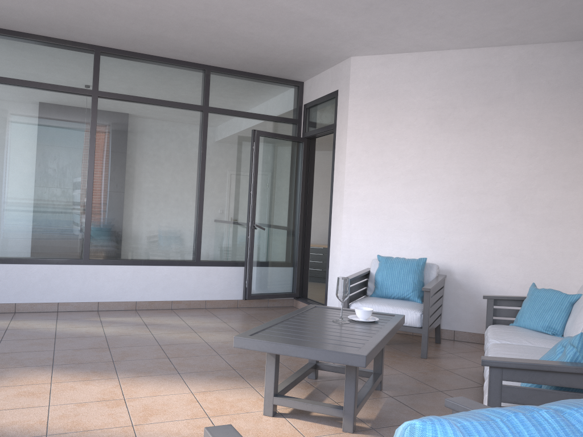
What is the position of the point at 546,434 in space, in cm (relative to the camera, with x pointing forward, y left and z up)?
(81, -41, -34)

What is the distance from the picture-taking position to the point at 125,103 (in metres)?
5.67

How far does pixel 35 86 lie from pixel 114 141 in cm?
94

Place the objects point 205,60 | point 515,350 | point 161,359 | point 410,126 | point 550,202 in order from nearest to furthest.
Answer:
point 515,350 < point 161,359 < point 550,202 < point 410,126 < point 205,60

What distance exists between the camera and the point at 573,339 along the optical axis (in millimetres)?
1922

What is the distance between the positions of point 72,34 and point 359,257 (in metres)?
3.78

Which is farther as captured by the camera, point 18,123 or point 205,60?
point 205,60

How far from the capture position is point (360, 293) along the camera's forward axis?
16.4ft

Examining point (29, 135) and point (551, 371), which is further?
point (29, 135)

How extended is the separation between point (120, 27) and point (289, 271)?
3321mm

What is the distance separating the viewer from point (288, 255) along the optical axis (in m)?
6.30

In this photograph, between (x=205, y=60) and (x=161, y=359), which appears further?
(x=205, y=60)

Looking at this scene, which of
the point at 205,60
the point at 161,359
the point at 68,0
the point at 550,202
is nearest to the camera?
the point at 161,359

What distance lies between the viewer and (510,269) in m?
4.83

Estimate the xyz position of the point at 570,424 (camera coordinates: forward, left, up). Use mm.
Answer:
(838, -462, -341)

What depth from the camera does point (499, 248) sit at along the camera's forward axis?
4.87 m

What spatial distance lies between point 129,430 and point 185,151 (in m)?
3.90

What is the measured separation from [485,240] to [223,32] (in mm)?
3265

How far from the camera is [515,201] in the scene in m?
4.82

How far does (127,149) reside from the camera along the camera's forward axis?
5.68m

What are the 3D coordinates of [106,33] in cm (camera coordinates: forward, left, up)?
(512, 188, 188)

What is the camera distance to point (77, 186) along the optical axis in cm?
548

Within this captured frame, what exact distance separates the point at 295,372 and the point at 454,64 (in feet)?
11.5
